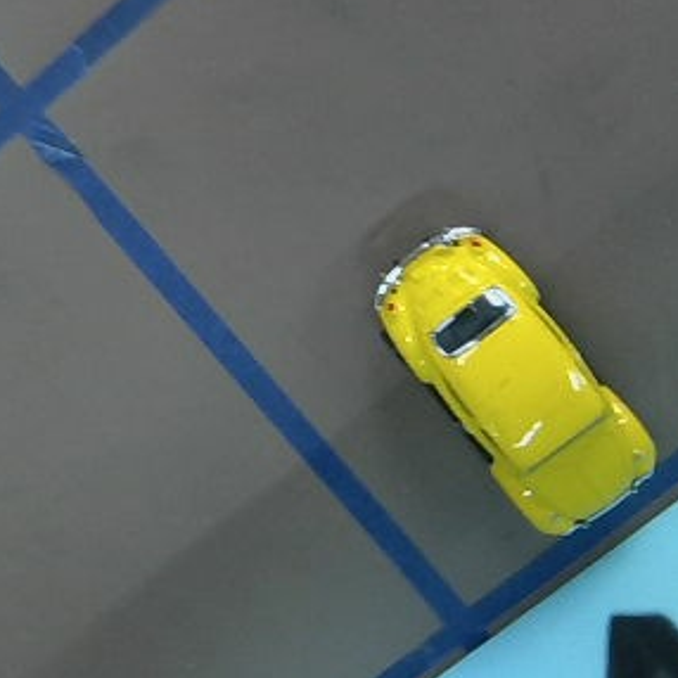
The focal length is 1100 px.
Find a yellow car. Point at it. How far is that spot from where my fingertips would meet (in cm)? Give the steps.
Where the fingertips would meet: at (263, 643), depth ≈ 16.0 cm
Yellow car: at (565, 446), depth ≈ 34.3 cm
Forward = object depth - fingertip depth = 34.3 - 16.0 = 18.3 cm
Right of the fingertips ≈ 10.7 cm
Down from the fingertips ≈ 0.5 cm
Total distance = √(forward² + right² + down²) = √(18.3² + 10.7² + 0.5²) = 21.2 cm
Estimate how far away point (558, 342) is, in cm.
33.9
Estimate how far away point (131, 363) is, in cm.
37.1
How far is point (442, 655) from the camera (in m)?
0.394
